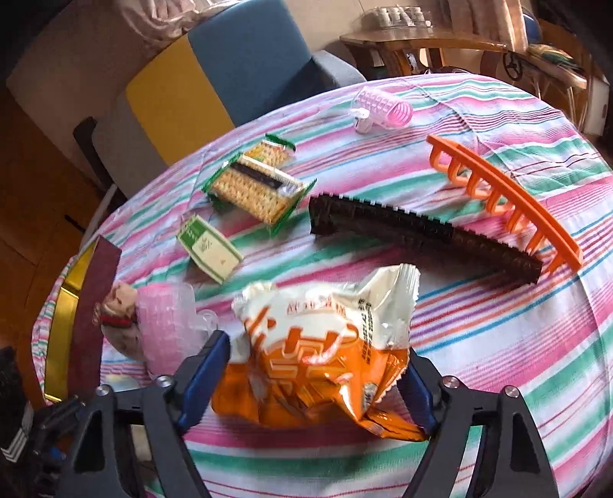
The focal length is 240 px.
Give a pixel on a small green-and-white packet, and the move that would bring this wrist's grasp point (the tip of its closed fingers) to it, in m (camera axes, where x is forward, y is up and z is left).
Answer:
[209,249], offset (0.043, 0.052, 0.076)

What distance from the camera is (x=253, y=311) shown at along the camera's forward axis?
0.10 metres

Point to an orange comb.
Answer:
[502,195]

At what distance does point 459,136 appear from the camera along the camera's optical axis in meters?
0.18

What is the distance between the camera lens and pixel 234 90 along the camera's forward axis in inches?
25.67

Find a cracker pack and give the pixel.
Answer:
(255, 184)

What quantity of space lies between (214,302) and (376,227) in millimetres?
134

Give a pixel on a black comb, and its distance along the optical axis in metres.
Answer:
[422, 234], 0.127 metres

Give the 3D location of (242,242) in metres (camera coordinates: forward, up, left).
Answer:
(0.202, 0.024, 0.056)

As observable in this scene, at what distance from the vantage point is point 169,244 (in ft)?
0.82

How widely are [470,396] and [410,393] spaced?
27 millimetres

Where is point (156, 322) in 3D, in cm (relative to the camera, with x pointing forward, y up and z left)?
(12.4, -3.4, 9.4)

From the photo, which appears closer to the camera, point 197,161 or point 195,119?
point 197,161

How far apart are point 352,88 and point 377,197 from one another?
0.28 meters

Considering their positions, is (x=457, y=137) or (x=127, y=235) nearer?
(x=457, y=137)

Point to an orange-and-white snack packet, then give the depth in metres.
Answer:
[326, 353], 0.080 metres

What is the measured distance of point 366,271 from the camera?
5.76 inches

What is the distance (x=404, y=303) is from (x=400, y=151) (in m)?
0.17

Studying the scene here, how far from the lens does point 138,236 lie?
0.30 meters

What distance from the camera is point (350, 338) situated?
3.28 inches

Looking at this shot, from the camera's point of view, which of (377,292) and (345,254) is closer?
(377,292)

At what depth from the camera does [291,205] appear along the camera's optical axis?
0.625 feet
